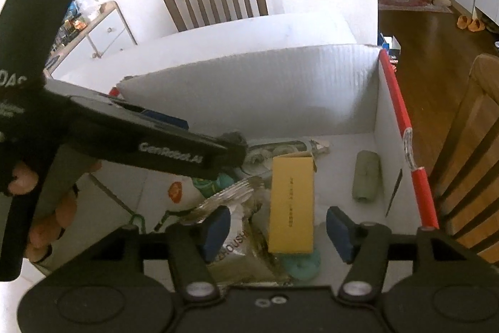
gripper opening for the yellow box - 3.0cm.
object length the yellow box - 7.1cm.
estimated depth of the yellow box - 19.1cm.
